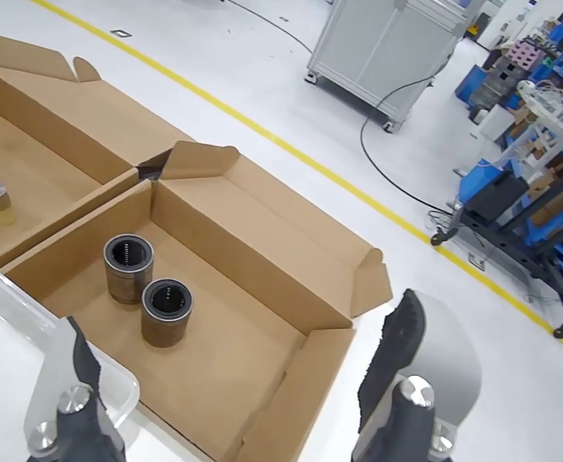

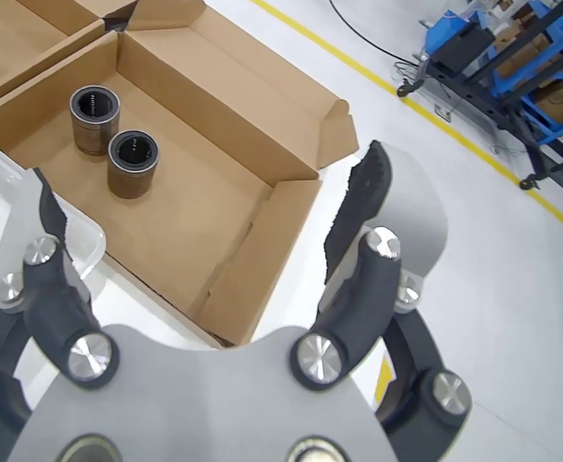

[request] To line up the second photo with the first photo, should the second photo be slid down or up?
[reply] Down
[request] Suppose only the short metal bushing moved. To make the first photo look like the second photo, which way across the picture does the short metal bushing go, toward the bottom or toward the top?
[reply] Toward the top
